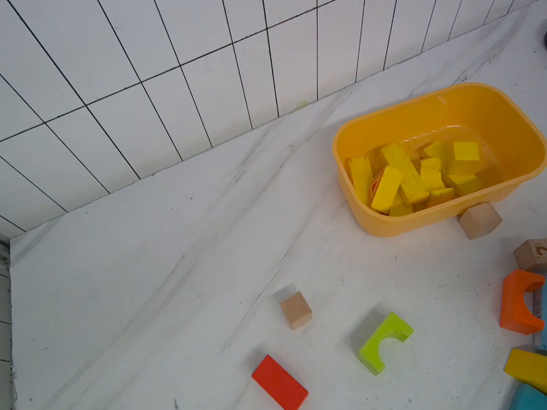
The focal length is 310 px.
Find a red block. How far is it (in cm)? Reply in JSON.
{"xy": [273, 379], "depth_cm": 33.4}
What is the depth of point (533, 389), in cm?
31.5
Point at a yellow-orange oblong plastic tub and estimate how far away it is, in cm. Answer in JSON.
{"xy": [469, 110], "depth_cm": 45.1}
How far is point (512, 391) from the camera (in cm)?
32.8
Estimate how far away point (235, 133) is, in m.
0.54
